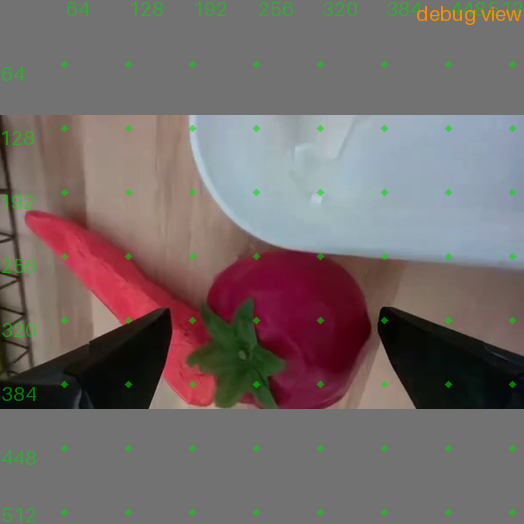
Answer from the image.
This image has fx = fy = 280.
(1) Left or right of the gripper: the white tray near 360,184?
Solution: right
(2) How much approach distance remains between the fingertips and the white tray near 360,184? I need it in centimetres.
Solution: 3.3
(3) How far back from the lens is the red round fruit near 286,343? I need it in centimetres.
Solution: 9.0
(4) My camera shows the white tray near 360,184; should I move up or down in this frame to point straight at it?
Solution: up
